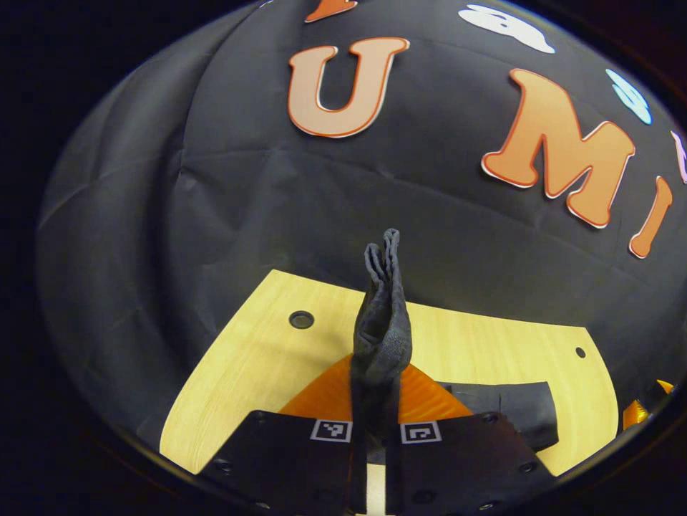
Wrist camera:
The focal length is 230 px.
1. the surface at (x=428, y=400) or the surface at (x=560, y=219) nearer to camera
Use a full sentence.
Looking at the surface at (x=428, y=400) and the surface at (x=560, y=219), the camera sits closer to the surface at (x=428, y=400).
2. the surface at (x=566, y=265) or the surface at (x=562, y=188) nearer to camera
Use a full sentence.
Looking at the surface at (x=566, y=265) and the surface at (x=562, y=188), the camera sits closer to the surface at (x=562, y=188).
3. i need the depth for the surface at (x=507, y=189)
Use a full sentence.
From where the picture was taken, the surface at (x=507, y=189) is about 0.352 metres away.
